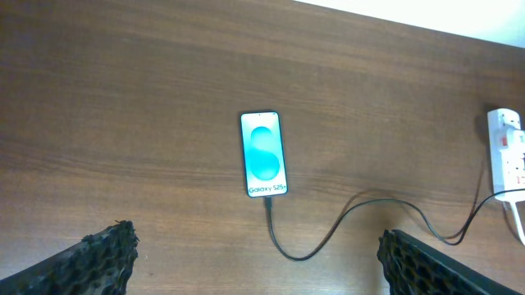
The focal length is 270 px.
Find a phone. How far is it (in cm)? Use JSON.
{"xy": [265, 167], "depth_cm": 49.6}
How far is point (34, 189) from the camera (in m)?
0.428
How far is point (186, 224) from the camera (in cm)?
46.0
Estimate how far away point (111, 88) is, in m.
0.480
